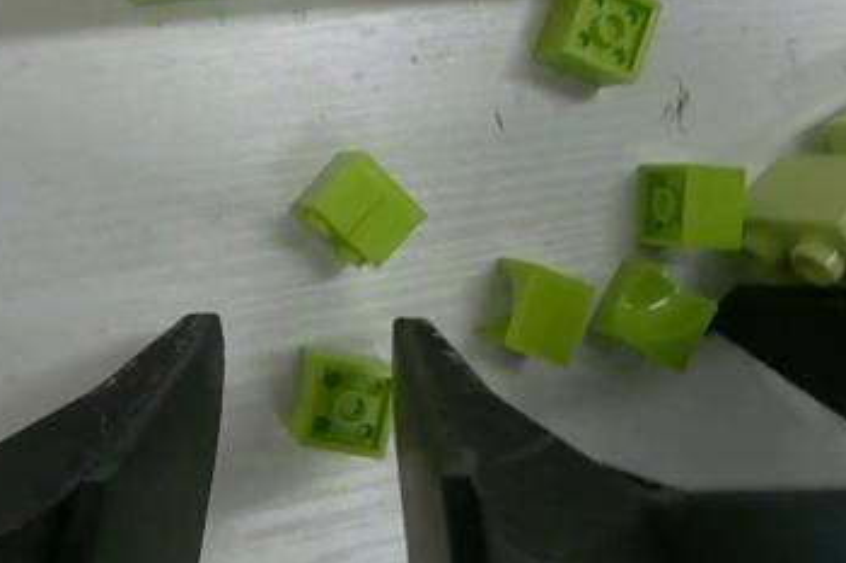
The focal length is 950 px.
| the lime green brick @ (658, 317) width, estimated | 0.8 inches |
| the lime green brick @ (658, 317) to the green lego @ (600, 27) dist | 2.2 inches |
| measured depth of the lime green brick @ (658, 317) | 7.2 inches |
